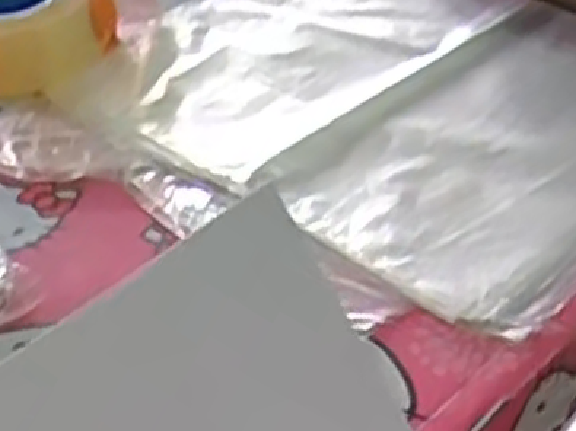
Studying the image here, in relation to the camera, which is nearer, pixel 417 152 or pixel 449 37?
pixel 417 152

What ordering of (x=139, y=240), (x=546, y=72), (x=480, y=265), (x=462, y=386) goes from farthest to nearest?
1. (x=546, y=72)
2. (x=139, y=240)
3. (x=480, y=265)
4. (x=462, y=386)

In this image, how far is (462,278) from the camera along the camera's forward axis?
582mm

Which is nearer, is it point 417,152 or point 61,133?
point 417,152

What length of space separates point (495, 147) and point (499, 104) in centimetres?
3.8

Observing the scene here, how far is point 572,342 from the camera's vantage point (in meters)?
0.539

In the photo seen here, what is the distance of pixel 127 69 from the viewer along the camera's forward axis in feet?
2.647

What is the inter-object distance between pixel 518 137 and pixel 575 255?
4.52 inches

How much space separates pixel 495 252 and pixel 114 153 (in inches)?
10.44

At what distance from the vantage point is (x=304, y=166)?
0.673 m

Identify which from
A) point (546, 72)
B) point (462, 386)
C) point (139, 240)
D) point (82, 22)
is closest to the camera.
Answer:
point (462, 386)

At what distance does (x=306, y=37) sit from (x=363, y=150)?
0.537ft

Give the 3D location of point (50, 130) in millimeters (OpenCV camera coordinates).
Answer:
(-164, -59, 750)

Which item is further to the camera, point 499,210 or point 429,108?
point 429,108

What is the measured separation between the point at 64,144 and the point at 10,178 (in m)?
0.044

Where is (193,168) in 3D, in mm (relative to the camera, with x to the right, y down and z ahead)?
(-61, -30, 693)

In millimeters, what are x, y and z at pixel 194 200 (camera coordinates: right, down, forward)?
(-58, -9, 665)

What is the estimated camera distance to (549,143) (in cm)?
66.4

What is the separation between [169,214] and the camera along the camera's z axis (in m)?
0.660

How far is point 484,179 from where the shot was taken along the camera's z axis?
0.649 metres

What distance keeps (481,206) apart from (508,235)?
34 millimetres

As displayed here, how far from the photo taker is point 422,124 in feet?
2.251

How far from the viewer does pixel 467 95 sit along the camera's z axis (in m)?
0.698
